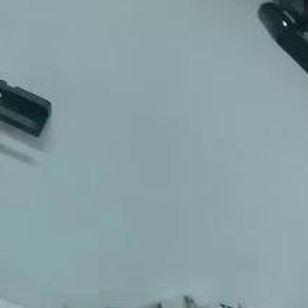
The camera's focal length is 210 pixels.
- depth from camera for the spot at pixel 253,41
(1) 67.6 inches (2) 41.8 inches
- 2
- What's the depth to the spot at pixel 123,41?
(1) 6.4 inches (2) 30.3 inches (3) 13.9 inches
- 2
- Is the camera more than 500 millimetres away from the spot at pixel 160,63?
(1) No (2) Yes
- 2
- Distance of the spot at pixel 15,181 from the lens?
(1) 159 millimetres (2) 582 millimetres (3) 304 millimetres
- 2
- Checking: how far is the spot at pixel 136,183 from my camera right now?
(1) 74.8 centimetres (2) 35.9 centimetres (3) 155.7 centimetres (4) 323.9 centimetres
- 1
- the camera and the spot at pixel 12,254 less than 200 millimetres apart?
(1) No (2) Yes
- 1
